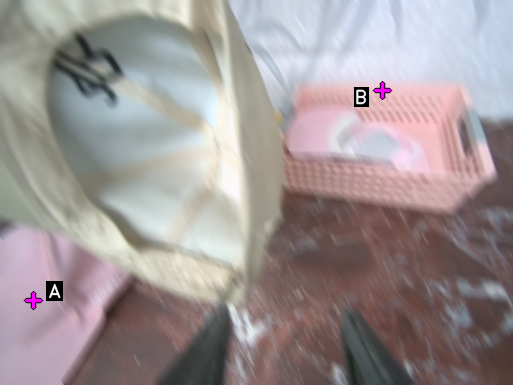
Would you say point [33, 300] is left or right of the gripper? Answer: Left
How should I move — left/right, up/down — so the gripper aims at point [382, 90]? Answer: Right by 18.6 cm, up by 6.9 cm
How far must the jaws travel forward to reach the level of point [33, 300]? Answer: 11.4 cm
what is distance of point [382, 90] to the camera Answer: 41.4 cm
